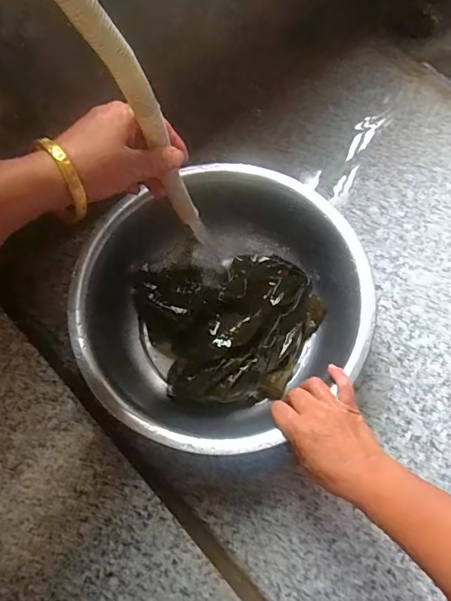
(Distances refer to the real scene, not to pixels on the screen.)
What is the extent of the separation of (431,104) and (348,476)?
0.64 m

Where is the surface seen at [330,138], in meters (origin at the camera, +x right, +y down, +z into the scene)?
(0.170, -0.264, 0.695)

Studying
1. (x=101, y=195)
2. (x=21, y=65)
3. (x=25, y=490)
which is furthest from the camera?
(x=25, y=490)

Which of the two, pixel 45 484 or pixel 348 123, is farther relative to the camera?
pixel 348 123

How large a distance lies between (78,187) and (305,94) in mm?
545

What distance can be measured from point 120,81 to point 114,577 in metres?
0.46

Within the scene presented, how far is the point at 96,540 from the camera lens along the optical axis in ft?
1.48

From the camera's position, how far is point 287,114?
2.277 ft

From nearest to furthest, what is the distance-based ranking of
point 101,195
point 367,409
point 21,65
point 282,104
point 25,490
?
1. point 101,195
2. point 21,65
3. point 25,490
4. point 367,409
5. point 282,104

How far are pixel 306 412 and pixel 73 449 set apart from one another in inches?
10.61

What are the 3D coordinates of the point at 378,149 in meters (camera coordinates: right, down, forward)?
(0.249, -0.245, 0.696)

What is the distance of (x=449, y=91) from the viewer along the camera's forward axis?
2.366 feet

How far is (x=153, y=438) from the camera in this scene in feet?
1.41

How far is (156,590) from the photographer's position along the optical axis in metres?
0.44

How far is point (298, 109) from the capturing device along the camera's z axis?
2.291 ft

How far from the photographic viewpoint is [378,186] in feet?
2.19

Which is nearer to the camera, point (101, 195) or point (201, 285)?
point (101, 195)

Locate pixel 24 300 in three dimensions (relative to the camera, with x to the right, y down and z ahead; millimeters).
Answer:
(-274, 0, 583)

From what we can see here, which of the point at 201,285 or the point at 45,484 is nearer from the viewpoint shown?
the point at 45,484

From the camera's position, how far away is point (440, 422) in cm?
53.3

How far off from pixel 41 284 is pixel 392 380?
49.1 centimetres

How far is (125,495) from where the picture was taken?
1.524 ft

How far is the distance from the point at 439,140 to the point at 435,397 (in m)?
0.42
